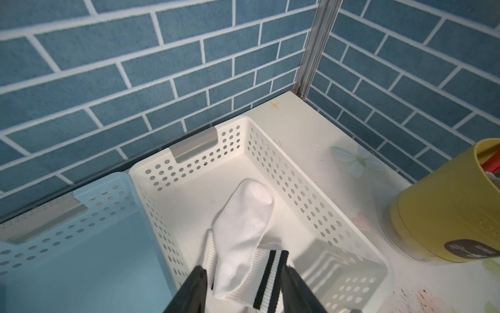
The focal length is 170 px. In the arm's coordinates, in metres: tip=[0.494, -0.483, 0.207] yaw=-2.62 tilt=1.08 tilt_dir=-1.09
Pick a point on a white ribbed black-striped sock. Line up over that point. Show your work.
White ribbed black-striped sock: pixel (257, 294)
Going straight down, the gripper lands at: (235, 285)
Offset right in the image: about 0.027 m
Offset up in the image: about -0.010 m
Image right, in the arm's axes = (cos(yaw), sin(yaw)) = (cos(-2.62), sin(-2.62)) = (-0.867, -0.498)
Image up, in the arm's axes = (-sin(yaw), cos(yaw)) = (0.498, -0.867)
Move = offset right * image right + offset up * image up = 0.027 * (-0.867, -0.498) + (-0.010) * (0.498, -0.867) = (-0.028, -0.005) m
Target = tip + move = (0.494, -0.483) + (-0.028, -0.005) = (0.466, -0.488) m
Distance to move = sqrt((-0.028)^2 + (-0.005)^2) = 0.028 m
Lined up already (within 0.02 m)? 0.028 >= 0.02, so no
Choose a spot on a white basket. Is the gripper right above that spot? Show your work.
White basket: pixel (186, 179)
Going straight down, the gripper lands at: (235, 285)
Offset right in the image: about -0.094 m
Offset up in the image: about 0.152 m
Image right, in the arm's axes = (cos(yaw), sin(yaw)) = (cos(-2.62), sin(-2.62)) = (-0.867, -0.498)
Image up, in the arm's axes = (-sin(yaw), cos(yaw)) = (0.498, -0.867)
Move = offset right * image right + offset up * image up = -0.094 * (-0.867, -0.498) + 0.152 * (0.498, -0.867) = (0.157, -0.085) m
Target = tip + move = (0.494, -0.483) + (0.157, -0.085) = (0.651, -0.568) m
Distance to move = sqrt(0.157^2 + (-0.085)^2) = 0.179 m
Lined up (within 0.02 m)? 0.179 >= 0.02, so no
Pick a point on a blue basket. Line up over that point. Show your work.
Blue basket: pixel (89, 265)
Going straight down, the gripper lands at: (235, 285)
Offset right in the image: about -0.205 m
Offset up in the image: about 0.022 m
Image right, in the arm's axes = (cos(yaw), sin(yaw)) = (cos(-2.62), sin(-2.62)) = (-0.867, -0.498)
Image up, in the arm's axes = (-sin(yaw), cos(yaw)) = (0.498, -0.867)
Move = offset right * image right + offset up * image up = -0.205 * (-0.867, -0.498) + 0.022 * (0.498, -0.867) = (0.189, 0.083) m
Target = tip + move = (0.494, -0.483) + (0.189, 0.083) = (0.683, -0.400) m
Distance to move = sqrt(0.189^2 + 0.083^2) = 0.206 m
Lined up already (within 0.02 m)? 0.206 >= 0.02, so no
